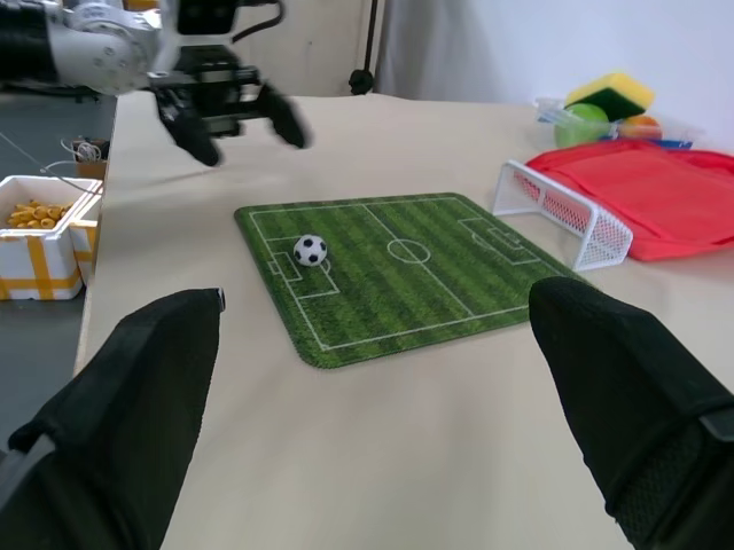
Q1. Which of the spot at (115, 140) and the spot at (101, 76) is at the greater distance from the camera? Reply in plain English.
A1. Out of the spot at (115, 140) and the spot at (101, 76), the one further from the camera is the spot at (115, 140).

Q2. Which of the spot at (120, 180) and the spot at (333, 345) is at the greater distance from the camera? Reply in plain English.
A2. Out of the spot at (120, 180) and the spot at (333, 345), the one further from the camera is the spot at (120, 180).

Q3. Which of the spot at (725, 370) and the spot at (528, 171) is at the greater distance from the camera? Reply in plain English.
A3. Out of the spot at (725, 370) and the spot at (528, 171), the one further from the camera is the spot at (528, 171).

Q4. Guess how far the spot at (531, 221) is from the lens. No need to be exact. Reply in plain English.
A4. The estimated depth of the spot at (531, 221) from the camera is 45 cm.

